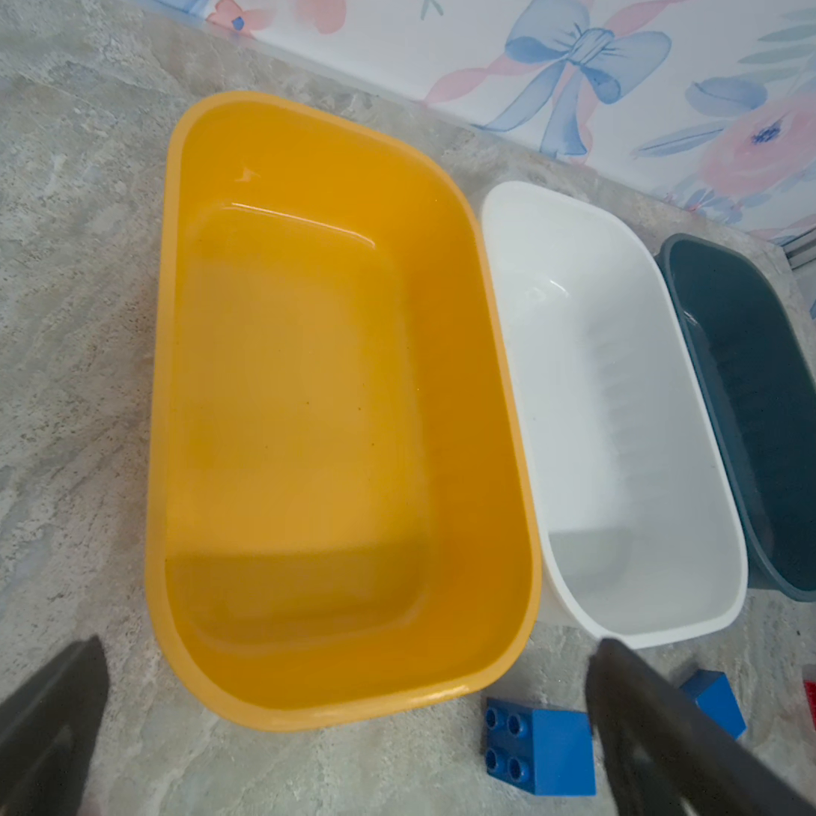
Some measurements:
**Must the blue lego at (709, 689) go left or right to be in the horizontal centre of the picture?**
left

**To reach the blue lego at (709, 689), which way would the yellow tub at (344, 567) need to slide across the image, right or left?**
right

